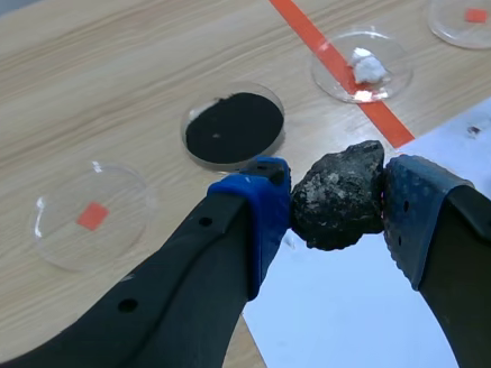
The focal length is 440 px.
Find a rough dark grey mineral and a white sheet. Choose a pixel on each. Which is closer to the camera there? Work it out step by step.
Rough dark grey mineral: pixel (336, 198), depth ≈ 12.8 cm
White sheet: pixel (354, 347), depth ≈ 27.5 cm
Compare the depths: 12.8 < 27.5
Answer: rough dark grey mineral
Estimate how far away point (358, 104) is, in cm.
38.0
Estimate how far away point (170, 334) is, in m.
0.074
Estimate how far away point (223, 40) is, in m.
0.438
